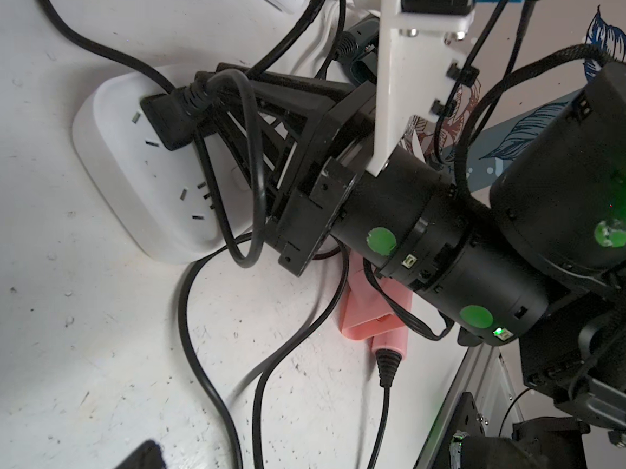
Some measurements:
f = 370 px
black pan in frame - no
